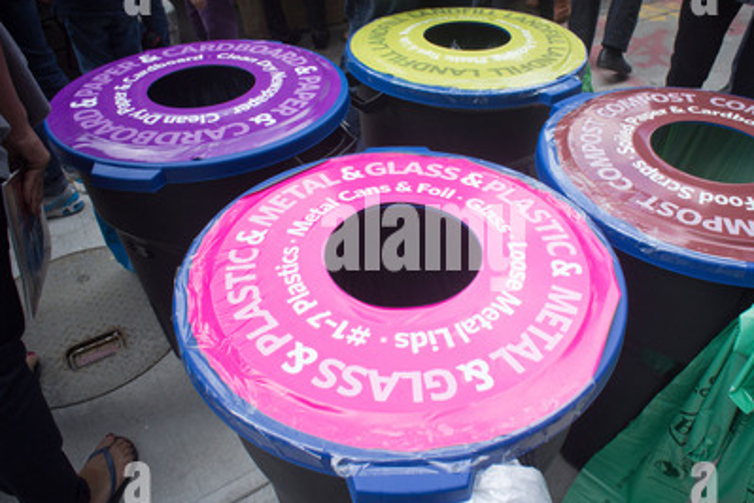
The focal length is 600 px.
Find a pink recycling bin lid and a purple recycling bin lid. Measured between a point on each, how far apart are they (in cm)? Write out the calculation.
Pink recycling bin lid: at (397, 354), depth ≈ 71.6 cm
Purple recycling bin lid: at (195, 112), depth ≈ 108.6 cm
Offset in the image plane ≈ 53.8 cm
Depth offset = 108.6 - 71.6 = 37.0 cm
Distance = √(offset in the image plane² + depth offset²) = √(53.8² + 37.0²) = 65.3 cm
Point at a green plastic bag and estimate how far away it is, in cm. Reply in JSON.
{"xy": [707, 428], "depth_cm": 99.6}
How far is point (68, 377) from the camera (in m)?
1.409
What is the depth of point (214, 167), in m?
0.965
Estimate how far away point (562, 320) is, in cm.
75.8
